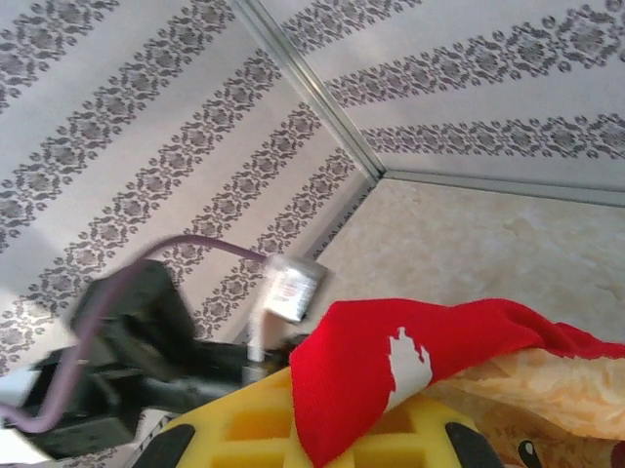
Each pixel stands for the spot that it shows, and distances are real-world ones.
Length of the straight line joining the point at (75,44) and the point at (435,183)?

0.663m

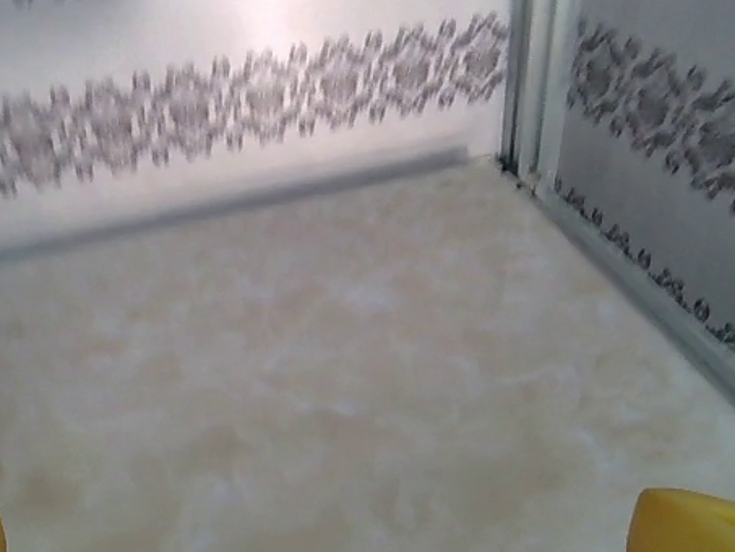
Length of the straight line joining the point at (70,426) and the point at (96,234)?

0.219m

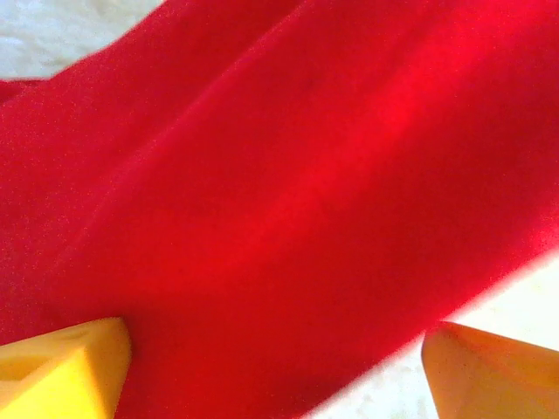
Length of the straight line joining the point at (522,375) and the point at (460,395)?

0.015m

